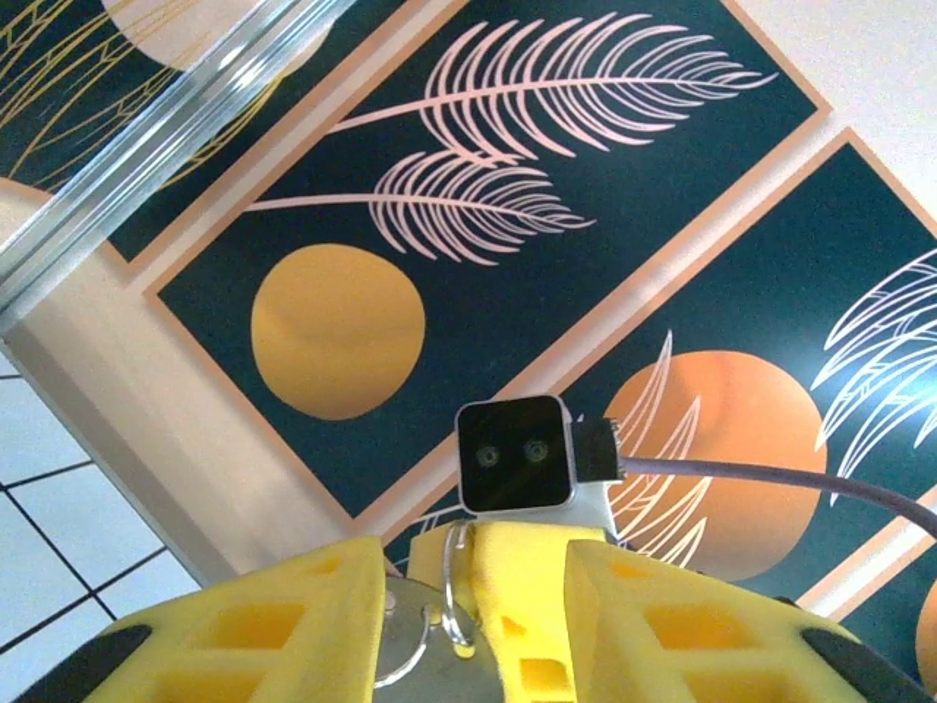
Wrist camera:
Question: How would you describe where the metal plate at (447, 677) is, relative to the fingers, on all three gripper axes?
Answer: Left 5 millimetres, then down 42 millimetres, then forward 9 millimetres

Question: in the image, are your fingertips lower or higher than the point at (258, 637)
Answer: Higher

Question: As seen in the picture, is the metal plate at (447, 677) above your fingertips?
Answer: No

